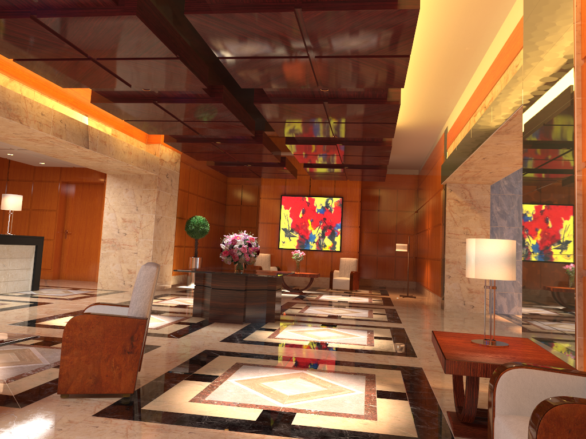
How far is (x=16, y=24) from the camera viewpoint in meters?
5.20

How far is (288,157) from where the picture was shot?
16490 mm

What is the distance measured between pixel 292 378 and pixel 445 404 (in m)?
1.30

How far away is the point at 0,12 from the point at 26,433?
4.12 metres

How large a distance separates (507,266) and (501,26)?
4358 millimetres

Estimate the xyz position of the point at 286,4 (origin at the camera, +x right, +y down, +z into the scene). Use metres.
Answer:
(-0.05, -1.78, 4.63)

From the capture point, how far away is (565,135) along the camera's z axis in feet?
13.2

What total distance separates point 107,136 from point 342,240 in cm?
840

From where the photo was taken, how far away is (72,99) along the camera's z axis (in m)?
9.12

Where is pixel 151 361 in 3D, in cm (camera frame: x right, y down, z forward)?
(-135, 155, 484)

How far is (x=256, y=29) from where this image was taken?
198 inches

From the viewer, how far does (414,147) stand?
14.4 metres

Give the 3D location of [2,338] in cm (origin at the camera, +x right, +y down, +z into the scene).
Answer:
(-180, 86, 314)

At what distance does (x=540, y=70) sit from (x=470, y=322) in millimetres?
5533

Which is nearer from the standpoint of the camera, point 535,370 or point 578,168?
point 535,370

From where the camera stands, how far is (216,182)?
692 inches

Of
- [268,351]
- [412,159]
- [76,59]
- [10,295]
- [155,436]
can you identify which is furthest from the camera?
[412,159]

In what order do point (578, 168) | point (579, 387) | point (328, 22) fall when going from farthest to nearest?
point (328, 22), point (578, 168), point (579, 387)

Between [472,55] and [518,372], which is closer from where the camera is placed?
[518,372]

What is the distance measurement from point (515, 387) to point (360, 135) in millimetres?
7119

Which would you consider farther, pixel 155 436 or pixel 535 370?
pixel 155 436

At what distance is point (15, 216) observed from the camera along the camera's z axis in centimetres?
1396

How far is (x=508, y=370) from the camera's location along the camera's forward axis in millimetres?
2569
